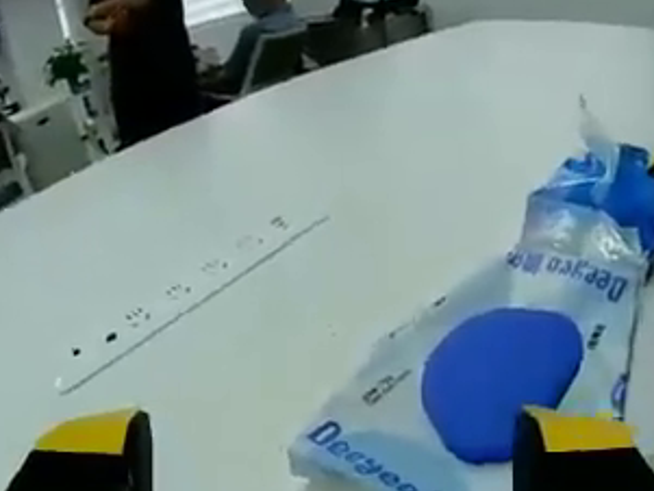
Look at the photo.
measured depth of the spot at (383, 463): 19.3 cm
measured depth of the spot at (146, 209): 56.1 cm
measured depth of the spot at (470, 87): 74.6 cm
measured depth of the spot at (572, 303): 25.9 cm
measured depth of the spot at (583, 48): 91.2 cm
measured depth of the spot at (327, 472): 19.6 cm
